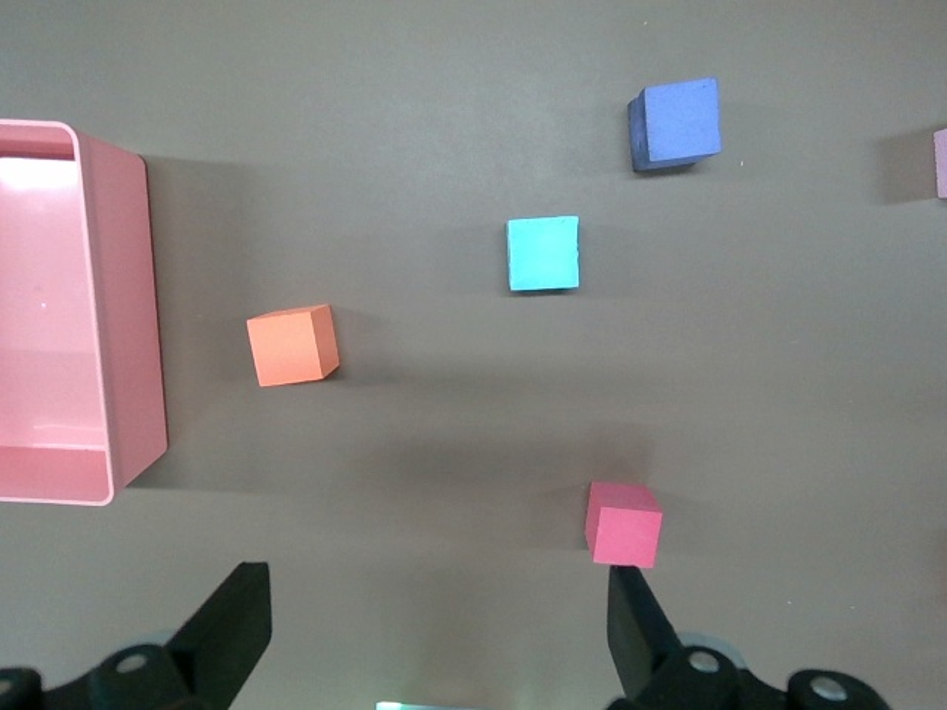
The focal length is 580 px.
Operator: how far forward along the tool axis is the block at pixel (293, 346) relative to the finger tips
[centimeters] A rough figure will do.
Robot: 35 centimeters
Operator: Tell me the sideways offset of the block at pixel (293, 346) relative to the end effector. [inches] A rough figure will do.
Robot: left 6 inches
